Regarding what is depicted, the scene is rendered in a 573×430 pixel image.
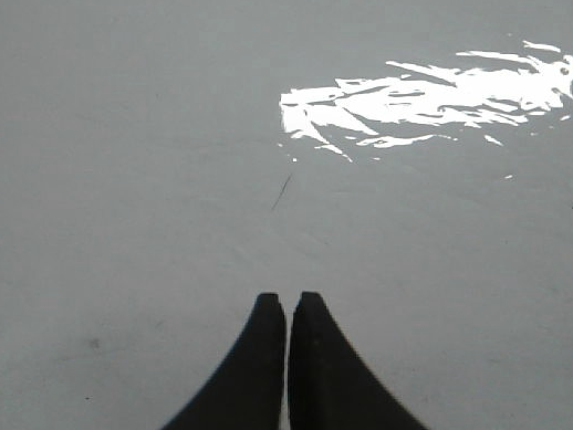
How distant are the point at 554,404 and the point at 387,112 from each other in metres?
0.124

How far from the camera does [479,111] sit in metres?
0.229

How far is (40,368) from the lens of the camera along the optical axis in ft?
0.648

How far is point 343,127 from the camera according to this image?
0.740 ft

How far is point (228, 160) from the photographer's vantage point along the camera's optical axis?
22.1 cm

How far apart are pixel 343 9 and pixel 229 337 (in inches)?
5.96

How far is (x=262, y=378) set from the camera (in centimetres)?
8.2

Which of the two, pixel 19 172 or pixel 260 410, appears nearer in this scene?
pixel 260 410

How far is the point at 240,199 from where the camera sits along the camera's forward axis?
21.6 cm

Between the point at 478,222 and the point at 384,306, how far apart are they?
0.050 meters

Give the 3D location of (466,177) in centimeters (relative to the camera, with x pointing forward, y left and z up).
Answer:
(22.0, -7.2, 1.5)

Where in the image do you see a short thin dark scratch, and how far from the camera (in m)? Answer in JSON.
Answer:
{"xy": [282, 190], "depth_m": 0.217}

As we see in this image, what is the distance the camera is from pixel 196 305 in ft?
0.670

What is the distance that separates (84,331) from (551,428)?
0.167m

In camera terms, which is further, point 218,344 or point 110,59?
point 110,59

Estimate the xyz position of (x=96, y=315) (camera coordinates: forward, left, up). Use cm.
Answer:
(20.3, 6.9, -3.6)

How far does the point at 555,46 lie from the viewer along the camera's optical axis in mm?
239
